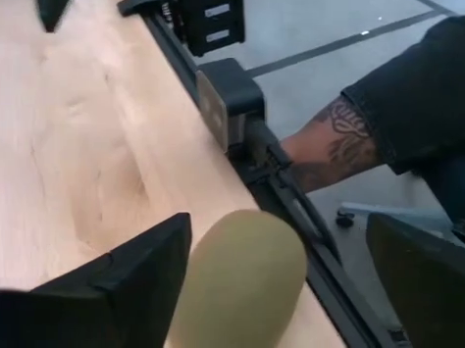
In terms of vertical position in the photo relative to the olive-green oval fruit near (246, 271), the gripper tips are further up.
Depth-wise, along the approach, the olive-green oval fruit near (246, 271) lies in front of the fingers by 0.01 m.
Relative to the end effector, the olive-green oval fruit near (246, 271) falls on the left.
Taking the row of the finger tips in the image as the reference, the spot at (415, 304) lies below it.
